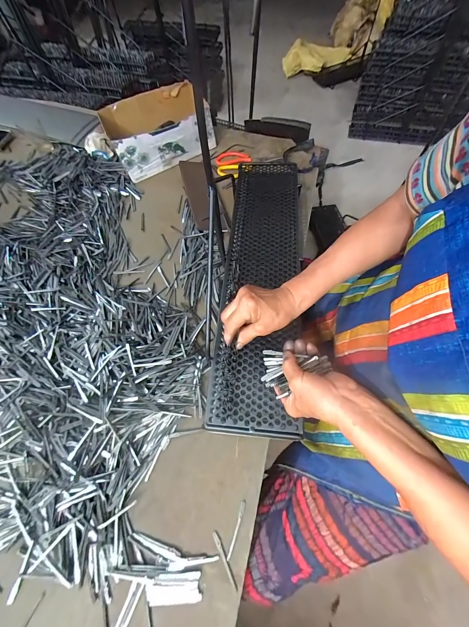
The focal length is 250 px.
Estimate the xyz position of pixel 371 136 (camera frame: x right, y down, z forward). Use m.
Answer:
(0.791, -1.031, 1.361)

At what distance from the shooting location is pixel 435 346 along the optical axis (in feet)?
0.721

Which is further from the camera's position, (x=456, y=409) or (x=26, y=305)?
(x=26, y=305)

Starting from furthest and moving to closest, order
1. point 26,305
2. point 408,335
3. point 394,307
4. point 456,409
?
point 26,305 → point 394,307 → point 408,335 → point 456,409

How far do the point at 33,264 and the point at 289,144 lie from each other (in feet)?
2.457

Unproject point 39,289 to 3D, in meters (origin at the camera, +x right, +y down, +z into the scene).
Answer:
(-0.421, -0.057, 0.553)

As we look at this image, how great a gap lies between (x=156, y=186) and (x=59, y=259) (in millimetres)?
335

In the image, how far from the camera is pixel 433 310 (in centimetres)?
21.9

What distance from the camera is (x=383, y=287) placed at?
1.116 ft

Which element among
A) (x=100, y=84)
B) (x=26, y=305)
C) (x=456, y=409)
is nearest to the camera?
(x=456, y=409)

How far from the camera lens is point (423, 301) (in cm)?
23.2

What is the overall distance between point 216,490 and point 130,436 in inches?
6.35

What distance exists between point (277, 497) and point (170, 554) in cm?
16.9

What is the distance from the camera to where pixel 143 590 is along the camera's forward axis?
36.4cm

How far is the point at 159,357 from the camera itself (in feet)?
1.531

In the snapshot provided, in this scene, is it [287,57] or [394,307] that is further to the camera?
[287,57]

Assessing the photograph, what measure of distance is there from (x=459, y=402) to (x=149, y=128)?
1029mm

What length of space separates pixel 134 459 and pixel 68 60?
189.0 cm

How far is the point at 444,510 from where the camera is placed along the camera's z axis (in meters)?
0.235

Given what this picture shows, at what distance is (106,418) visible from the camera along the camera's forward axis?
17.30 inches

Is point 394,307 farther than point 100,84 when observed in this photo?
No

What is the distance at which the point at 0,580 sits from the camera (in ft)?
1.266

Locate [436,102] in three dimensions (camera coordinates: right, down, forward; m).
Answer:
(0.998, -1.051, 1.147)
